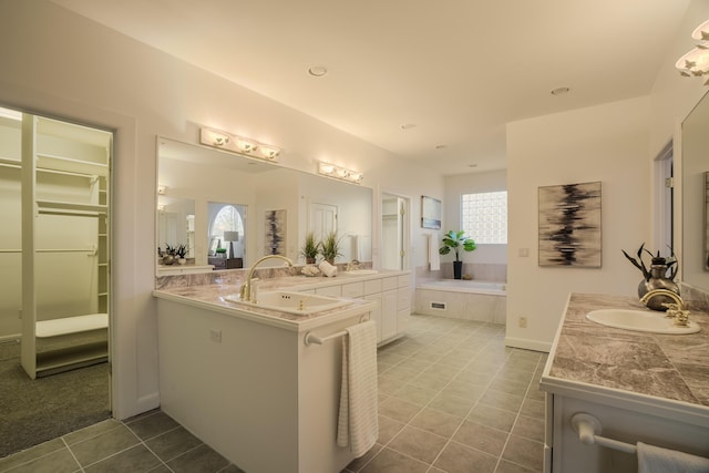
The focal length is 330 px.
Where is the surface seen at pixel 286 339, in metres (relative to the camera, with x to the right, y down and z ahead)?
(-0.31, 0.47, 1.49)

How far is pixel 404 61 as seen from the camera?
2.50 meters

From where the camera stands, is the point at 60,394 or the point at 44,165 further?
the point at 44,165

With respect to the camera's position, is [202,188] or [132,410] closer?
[132,410]

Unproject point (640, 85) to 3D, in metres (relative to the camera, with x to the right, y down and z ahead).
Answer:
(2.53, -1.33, 2.90)

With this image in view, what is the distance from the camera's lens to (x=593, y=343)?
1.17 meters

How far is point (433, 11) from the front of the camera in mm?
1958

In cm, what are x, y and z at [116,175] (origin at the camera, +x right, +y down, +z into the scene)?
(-157, -40, 217)

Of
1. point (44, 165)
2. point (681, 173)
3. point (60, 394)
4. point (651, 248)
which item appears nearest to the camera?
point (681, 173)

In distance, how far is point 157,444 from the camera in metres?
1.92

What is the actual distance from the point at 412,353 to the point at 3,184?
4859 mm

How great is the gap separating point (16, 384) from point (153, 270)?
5.22 ft

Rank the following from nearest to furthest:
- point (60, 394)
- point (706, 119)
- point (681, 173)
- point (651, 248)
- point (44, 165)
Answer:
point (706, 119)
point (681, 173)
point (60, 394)
point (651, 248)
point (44, 165)

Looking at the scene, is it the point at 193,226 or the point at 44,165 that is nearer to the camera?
the point at 193,226

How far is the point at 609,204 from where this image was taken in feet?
10.9

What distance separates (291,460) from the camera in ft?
4.83

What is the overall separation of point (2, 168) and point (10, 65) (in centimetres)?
277

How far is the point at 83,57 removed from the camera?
6.57ft

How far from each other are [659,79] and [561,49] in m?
1.05

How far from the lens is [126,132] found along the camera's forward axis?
2.19 metres

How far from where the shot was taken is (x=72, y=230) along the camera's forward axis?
3.81m

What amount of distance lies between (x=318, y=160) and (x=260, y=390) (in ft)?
8.79

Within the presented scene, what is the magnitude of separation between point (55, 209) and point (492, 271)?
6.44 metres
